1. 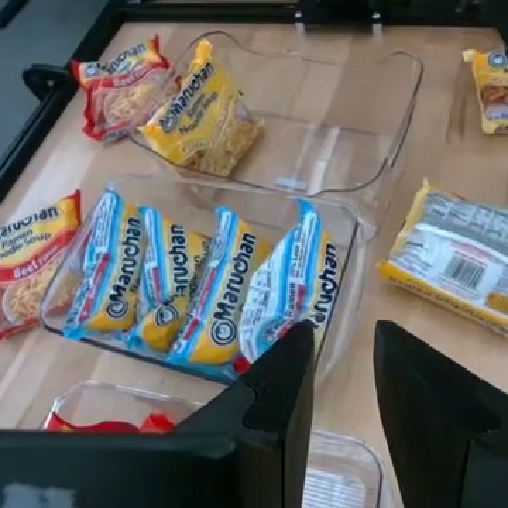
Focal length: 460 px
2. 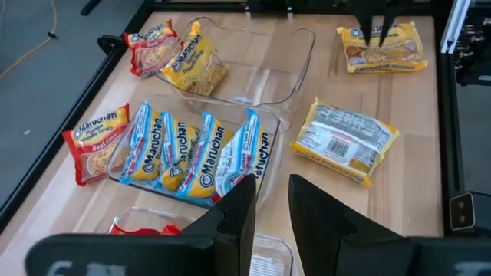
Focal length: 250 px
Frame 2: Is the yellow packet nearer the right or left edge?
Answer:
right
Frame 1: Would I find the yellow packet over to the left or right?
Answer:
right
